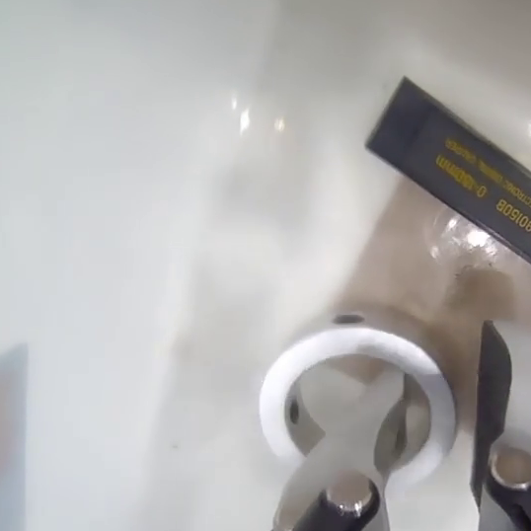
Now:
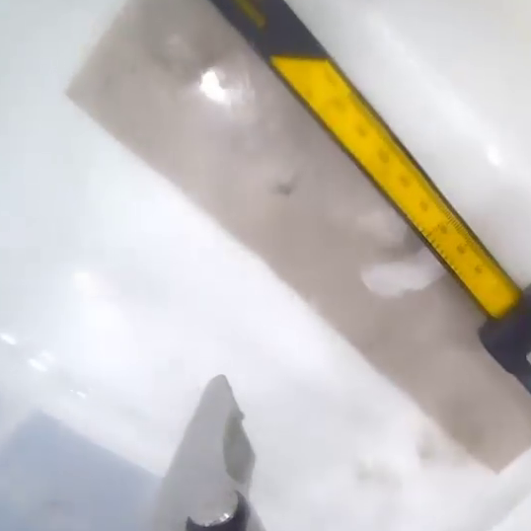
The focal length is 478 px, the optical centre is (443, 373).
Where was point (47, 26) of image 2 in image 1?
[277, 289]
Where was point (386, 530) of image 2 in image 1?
out of view
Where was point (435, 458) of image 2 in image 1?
out of view
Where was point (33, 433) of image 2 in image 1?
out of view
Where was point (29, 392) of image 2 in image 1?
out of view
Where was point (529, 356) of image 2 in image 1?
out of view
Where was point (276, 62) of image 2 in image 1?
out of view
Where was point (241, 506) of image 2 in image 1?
on the gripper
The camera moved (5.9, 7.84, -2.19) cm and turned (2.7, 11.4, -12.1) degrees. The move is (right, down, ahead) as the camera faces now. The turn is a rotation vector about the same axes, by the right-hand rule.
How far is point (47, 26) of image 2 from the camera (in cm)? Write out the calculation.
In image 1: (277, 289)
Lens distortion: too large to triangulate
Depth by eye ≈ 13.3 cm
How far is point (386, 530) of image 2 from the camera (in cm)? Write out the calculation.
In image 1: out of view, so can't triangulate
Depth by eye ≈ 23.3 cm
